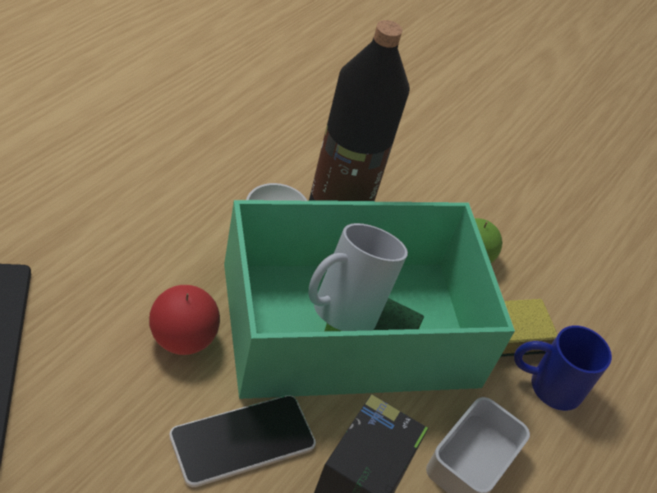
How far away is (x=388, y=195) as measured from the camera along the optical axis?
1283 mm

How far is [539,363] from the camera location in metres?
1.10

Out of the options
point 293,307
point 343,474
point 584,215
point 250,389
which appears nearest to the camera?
point 343,474

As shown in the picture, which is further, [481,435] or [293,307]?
[293,307]

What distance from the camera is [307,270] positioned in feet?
3.80

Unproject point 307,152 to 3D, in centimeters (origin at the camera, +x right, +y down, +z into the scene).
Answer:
(-3.1, -13.9, 131.3)

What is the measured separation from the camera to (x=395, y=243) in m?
1.04

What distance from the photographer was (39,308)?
1.05 m

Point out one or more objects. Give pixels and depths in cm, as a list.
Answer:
- phone [241,440]: 97.2 cm

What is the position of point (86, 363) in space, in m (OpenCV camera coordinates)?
(-0.275, 0.133, 1.009)

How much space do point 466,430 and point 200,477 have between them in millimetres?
317

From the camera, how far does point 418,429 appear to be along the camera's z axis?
84.6cm

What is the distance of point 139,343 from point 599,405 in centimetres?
56.9

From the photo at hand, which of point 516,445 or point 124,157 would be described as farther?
point 124,157

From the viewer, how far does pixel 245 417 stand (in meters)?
0.99

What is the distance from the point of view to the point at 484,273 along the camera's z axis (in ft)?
3.50

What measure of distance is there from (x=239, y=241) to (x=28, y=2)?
2.238ft

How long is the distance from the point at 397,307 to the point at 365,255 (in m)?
0.14
